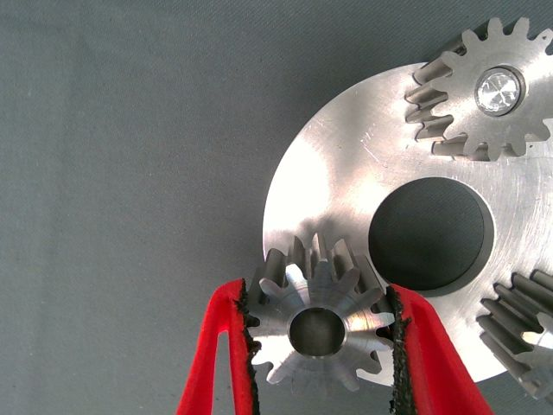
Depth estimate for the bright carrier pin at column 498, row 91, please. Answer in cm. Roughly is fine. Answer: Around 10 centimetres
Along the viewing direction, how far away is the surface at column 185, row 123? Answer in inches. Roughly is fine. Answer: Around 5 inches
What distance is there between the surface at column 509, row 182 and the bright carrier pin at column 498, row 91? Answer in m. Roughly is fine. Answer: Around 0.04 metres
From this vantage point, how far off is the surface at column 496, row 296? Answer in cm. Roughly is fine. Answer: Around 13 centimetres
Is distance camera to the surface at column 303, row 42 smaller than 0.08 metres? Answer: No
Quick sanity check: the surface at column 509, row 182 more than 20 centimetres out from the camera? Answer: No
